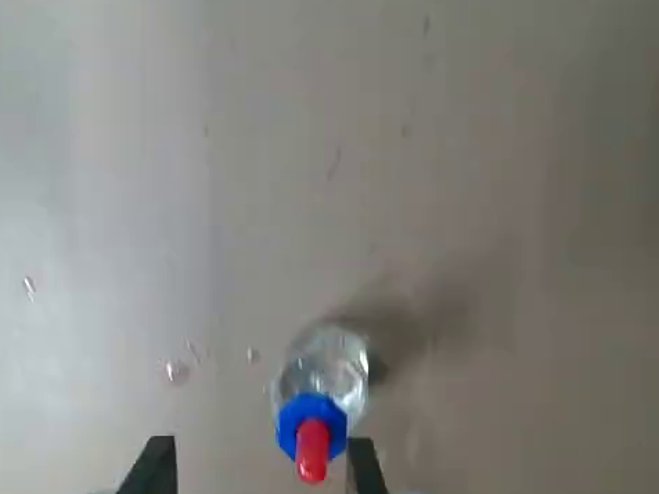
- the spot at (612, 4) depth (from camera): 32.5 cm.
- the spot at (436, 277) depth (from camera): 35.1 cm.
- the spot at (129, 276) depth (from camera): 36.2 cm.
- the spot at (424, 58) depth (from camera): 33.4 cm.
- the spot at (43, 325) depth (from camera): 37.1 cm.
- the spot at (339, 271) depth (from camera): 35.4 cm.
